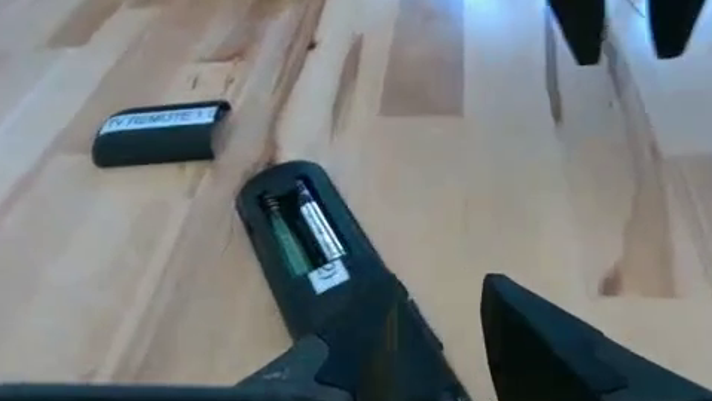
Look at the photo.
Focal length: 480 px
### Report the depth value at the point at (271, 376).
Approximately 6.4 centimetres.

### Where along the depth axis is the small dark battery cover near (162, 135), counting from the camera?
Approximately 25.5 centimetres.

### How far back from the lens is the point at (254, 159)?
Approximately 24.9 centimetres.

